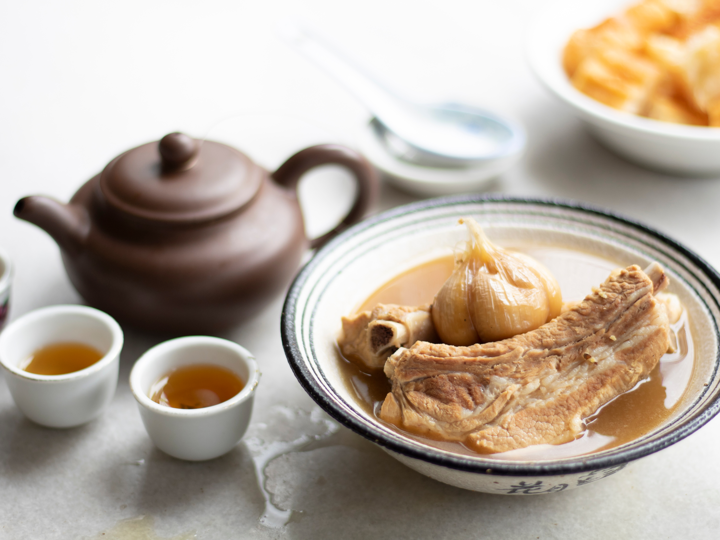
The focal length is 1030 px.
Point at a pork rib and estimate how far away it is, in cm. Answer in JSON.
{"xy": [533, 371], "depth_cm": 36.5}
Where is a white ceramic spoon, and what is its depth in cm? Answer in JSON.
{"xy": [415, 119], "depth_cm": 57.4}
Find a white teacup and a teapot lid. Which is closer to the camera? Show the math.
White teacup: pixel (195, 422), depth ~ 37.4 cm
Teapot lid: pixel (180, 181), depth ~ 42.1 cm
Compare the depths: 37.4 < 42.1
Closer: white teacup
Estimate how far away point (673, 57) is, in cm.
53.4
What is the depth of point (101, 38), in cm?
70.4
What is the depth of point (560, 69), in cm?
57.5
